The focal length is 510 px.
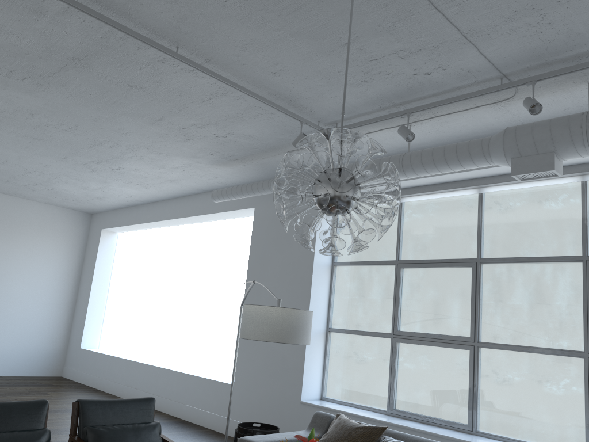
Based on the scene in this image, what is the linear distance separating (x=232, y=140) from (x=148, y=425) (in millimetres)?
2881

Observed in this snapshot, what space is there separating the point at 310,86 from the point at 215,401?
4.36 meters

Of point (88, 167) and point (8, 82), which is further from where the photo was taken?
point (88, 167)

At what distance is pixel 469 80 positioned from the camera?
12.1 ft

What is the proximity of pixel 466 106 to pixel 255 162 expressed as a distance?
2.69 metres

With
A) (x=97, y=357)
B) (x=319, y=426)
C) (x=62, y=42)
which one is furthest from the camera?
(x=97, y=357)

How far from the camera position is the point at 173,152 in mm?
5982

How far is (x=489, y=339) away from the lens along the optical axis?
17.7 meters

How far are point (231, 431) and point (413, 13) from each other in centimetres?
515

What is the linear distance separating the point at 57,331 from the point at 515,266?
15.5m

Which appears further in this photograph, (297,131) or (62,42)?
(297,131)

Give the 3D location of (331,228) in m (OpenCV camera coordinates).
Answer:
(0.16, 0.03, 2.26)

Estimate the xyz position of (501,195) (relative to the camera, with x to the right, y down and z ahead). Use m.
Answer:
(7.93, -0.98, 19.51)

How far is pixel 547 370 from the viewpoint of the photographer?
1787cm

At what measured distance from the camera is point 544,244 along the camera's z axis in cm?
1933

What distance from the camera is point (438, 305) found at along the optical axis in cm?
1705

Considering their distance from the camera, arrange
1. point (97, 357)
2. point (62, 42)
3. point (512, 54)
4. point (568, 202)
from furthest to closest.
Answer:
1. point (568, 202)
2. point (97, 357)
3. point (62, 42)
4. point (512, 54)

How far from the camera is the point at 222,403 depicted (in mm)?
6428

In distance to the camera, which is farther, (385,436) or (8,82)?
(8,82)

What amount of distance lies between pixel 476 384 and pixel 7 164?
6748mm

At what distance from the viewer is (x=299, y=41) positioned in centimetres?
341

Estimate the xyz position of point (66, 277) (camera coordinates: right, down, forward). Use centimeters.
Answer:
(-449, 112, 1005)

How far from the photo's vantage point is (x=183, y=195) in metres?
8.06
